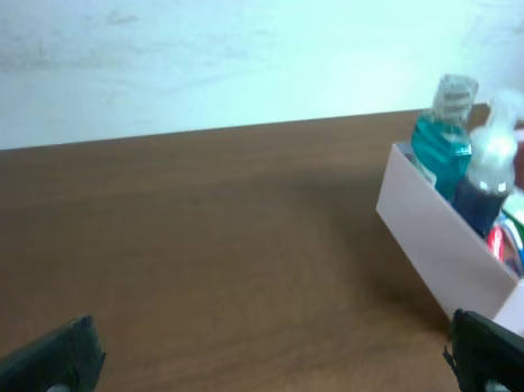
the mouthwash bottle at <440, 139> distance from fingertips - 29 centimeters.
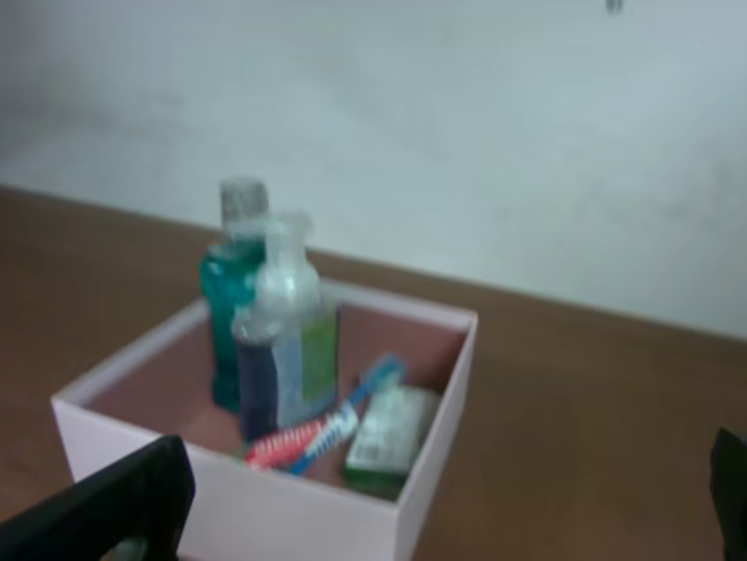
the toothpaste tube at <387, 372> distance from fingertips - 32 centimeters.
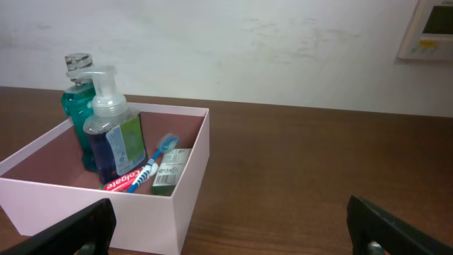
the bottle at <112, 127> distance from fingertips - 26 centimeters.
